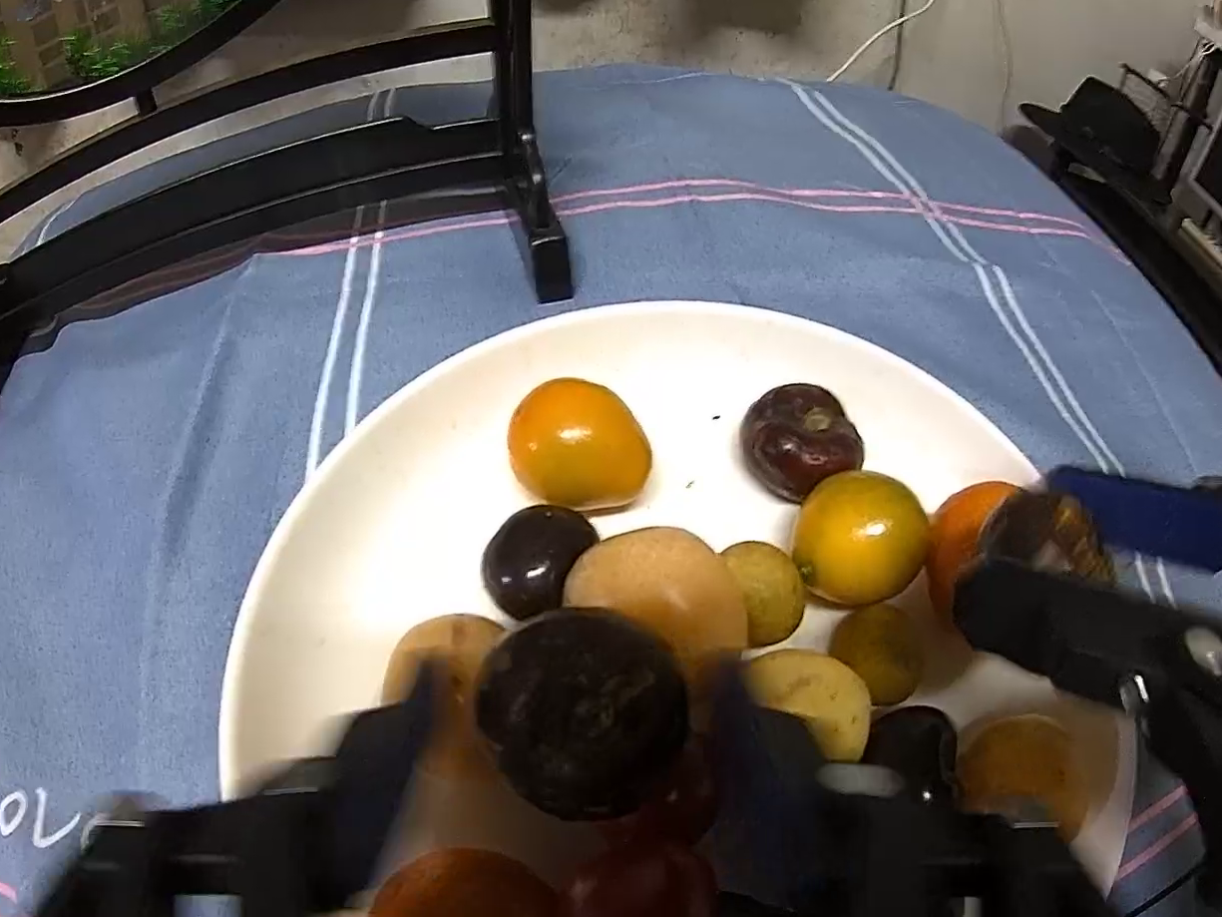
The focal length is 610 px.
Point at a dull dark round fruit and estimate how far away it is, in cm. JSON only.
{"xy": [582, 713], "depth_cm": 10.2}
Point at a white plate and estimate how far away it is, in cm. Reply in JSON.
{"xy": [337, 569], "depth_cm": 15.9}
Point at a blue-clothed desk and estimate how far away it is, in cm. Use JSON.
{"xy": [78, 469], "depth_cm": 20.3}
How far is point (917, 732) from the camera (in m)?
0.125
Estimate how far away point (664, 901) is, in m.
0.094
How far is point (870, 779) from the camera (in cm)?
7.3
